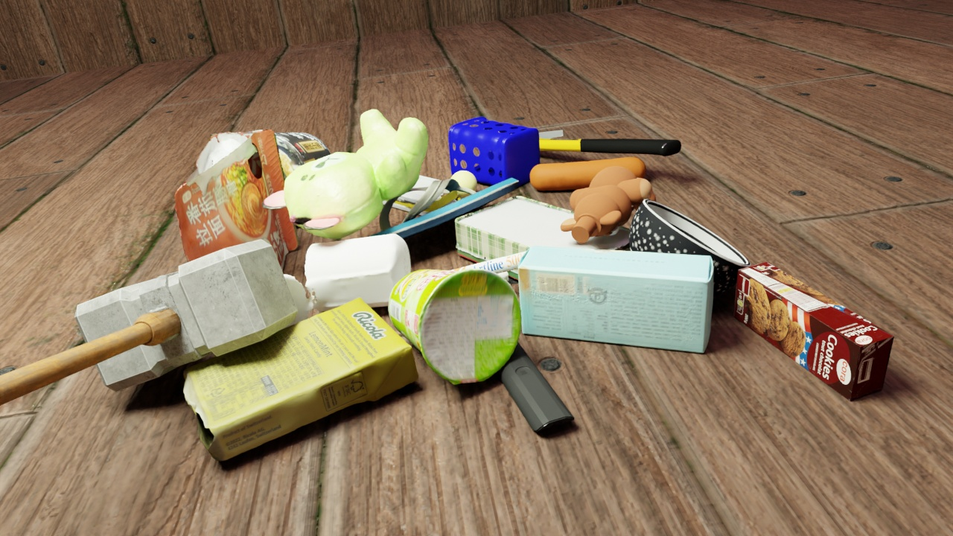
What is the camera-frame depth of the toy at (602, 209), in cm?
72.5
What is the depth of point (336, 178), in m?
0.74
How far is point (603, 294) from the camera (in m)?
0.61
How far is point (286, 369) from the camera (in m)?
0.58
